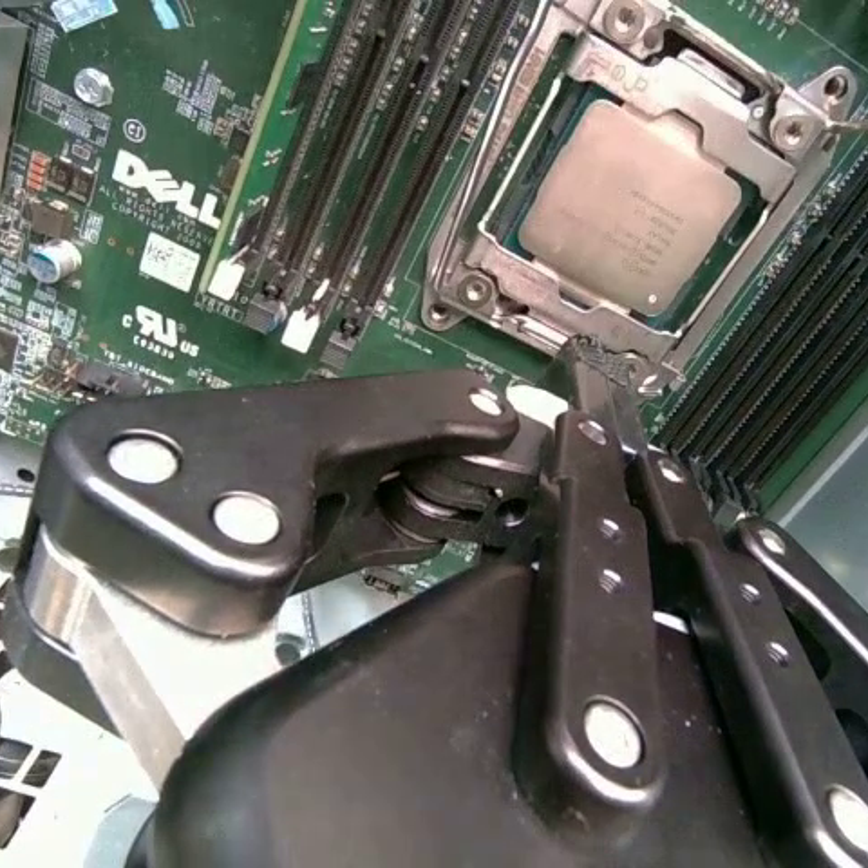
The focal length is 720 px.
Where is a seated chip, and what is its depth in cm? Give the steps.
Location: (633, 207)
Endpoints: (580, 286), (686, 121)
Span in the image = √((686 - 580)² + (286 - 121)²) = 196 px
True span ≈ 4.4 cm
Distance = focal length × true span / span in the image = 720 × 4.4 / 196 = 16.2 cm
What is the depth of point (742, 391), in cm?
20.1
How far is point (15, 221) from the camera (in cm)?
17.6
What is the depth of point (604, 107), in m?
0.159
